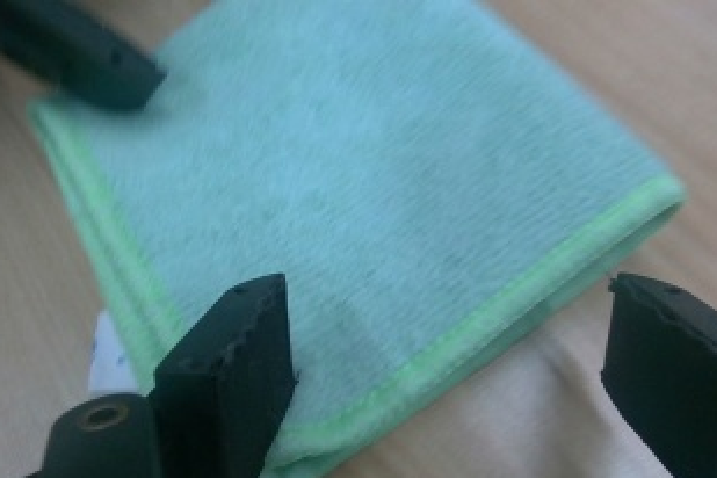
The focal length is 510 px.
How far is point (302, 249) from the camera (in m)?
0.119
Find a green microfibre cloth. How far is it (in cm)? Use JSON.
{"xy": [367, 151], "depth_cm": 13.3}
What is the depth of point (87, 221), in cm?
14.2
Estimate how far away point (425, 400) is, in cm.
11.8
